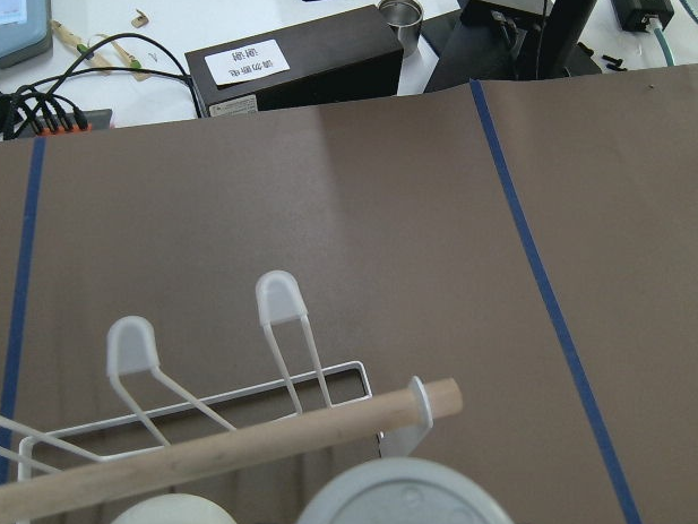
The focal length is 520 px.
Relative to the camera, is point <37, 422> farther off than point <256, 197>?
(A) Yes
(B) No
B
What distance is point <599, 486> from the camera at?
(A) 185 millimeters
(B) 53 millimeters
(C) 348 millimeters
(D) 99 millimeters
C
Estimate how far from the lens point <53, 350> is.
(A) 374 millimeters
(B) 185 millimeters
A
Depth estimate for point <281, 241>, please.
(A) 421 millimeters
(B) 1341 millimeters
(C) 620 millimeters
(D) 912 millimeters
A
